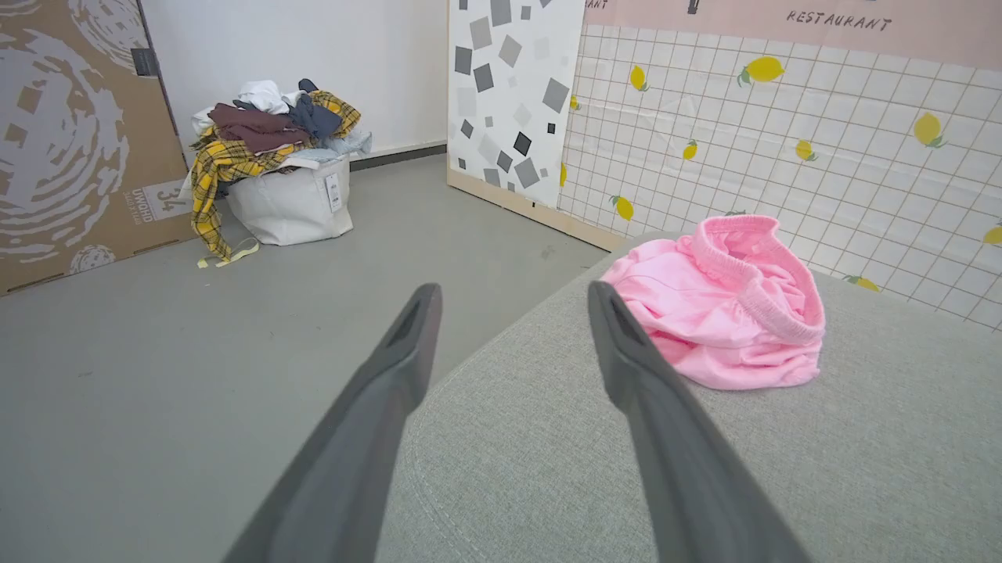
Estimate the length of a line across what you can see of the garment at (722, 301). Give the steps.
Real span ≈ 14.9 cm
Opposite edges: (681, 237), (777, 386)
Span in the image = √((777 - 681)² + (386 - 237)²) = 177 px
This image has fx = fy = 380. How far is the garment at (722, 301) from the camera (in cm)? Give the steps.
Depth = focal length · real span / span in the image = 380 · 14.9 / 177 = 32.0 cm
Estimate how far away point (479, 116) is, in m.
1.38
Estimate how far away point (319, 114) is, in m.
1.06
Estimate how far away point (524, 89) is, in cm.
121.6
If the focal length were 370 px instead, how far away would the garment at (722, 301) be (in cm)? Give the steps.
Depth = focal length · real span / span in the image = 370 · 14.9 / 177 = 31.1 cm
